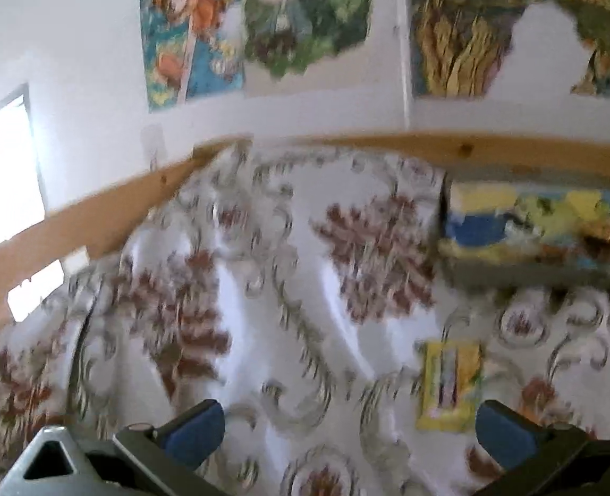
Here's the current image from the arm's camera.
Camera-to-tray @ (574, 279) range? Answer in a sentence.
The tray @ (574, 279) lies at roughly 36.4cm from the camera.
Is the surface at (293, 37) nearer to the camera than the floral cloth @ (295, 269), or the other way round? Answer in a sentence.
In the depth comparison of the floral cloth @ (295, 269) and the surface at (293, 37), the closer one is the floral cloth @ (295, 269).
Tell me: the surface at (586, 199) or the surface at (125, 264), which is nearer the camera? Answer in a sentence.
Between the surface at (125, 264) and the surface at (586, 199), the nearer to the camera turns out to be the surface at (125, 264).
Is the surface at (303, 448) farther from the camera than the surface at (449, 110)?
No.
Which object, the surface at (569, 297) or the surface at (66, 359), has more distance to the camera? Answer in a sentence.
Between the surface at (569, 297) and the surface at (66, 359), the object deeper in the scene is the surface at (569, 297).
